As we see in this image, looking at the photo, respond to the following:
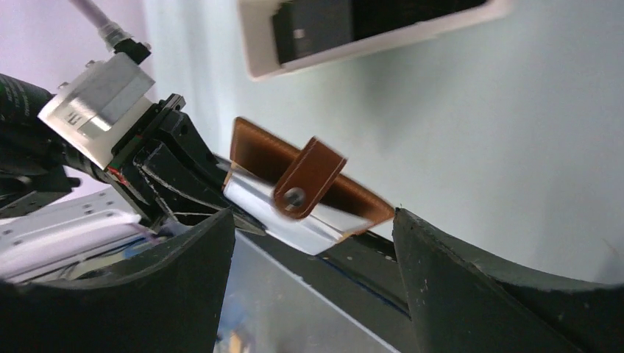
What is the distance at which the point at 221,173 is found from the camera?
0.848 feet

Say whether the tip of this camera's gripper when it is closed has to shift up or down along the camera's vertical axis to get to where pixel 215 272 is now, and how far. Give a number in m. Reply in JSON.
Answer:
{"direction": "down", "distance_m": 0.018}

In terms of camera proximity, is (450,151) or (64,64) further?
(64,64)

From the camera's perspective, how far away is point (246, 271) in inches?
24.76

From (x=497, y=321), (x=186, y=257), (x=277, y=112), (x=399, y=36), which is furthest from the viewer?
(x=277, y=112)

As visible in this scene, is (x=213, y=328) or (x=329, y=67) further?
(x=329, y=67)

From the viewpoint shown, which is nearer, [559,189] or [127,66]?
[127,66]

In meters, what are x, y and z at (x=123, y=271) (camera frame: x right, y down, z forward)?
(-0.046, 0.022, 0.076)

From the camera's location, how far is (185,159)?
240 mm

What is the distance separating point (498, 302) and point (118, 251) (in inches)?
35.30

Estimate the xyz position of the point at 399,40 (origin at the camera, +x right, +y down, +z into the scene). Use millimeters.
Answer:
(62, -100, 229)

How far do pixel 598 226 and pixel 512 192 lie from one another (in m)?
0.06

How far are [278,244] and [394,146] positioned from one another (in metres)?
0.28

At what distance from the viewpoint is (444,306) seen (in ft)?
0.30

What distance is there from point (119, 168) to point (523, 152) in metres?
0.29

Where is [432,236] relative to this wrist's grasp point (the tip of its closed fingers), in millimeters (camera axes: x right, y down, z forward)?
(40, 2, -44)

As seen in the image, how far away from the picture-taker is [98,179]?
0.807 ft

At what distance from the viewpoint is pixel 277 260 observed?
536mm

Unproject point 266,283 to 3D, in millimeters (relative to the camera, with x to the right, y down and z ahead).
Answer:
(-89, 194, 580)

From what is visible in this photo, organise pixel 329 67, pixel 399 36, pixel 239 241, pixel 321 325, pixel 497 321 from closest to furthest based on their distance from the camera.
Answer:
pixel 497 321 < pixel 399 36 < pixel 329 67 < pixel 321 325 < pixel 239 241

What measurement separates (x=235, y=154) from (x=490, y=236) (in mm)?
230

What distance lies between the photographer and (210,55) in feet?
1.75

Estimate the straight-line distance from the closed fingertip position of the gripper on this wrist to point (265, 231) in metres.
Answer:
0.14

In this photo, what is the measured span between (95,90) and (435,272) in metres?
0.18

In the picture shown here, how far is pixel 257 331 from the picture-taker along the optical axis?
658 mm

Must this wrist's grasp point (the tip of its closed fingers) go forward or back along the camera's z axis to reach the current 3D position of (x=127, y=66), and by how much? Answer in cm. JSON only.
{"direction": "forward", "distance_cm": 2.1}

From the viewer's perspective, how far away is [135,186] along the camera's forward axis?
21.9 cm
